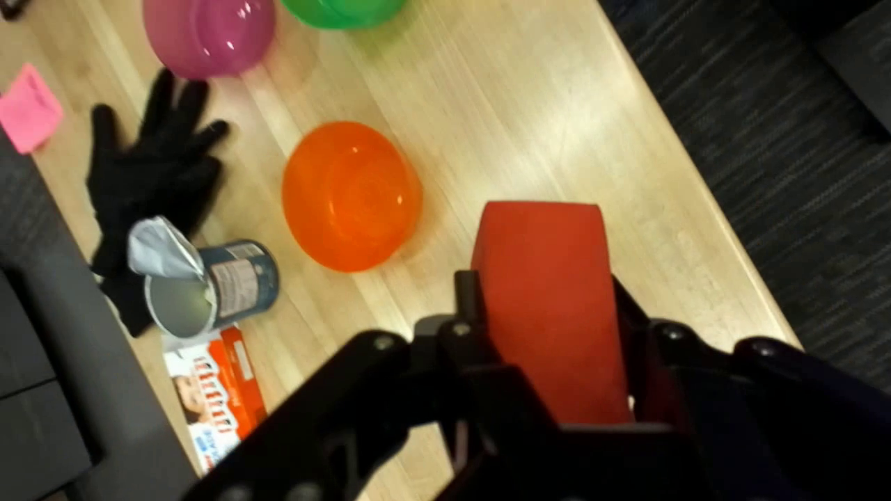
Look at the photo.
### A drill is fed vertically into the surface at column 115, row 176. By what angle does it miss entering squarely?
Roughly 20 degrees

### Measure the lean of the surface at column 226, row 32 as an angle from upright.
Roughly 87 degrees

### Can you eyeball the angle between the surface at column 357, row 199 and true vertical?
Roughly 88 degrees

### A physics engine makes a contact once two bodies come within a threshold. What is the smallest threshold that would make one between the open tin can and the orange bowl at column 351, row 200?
Roughly 5.9cm

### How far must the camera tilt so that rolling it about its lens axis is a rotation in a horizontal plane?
Roughly 23 degrees

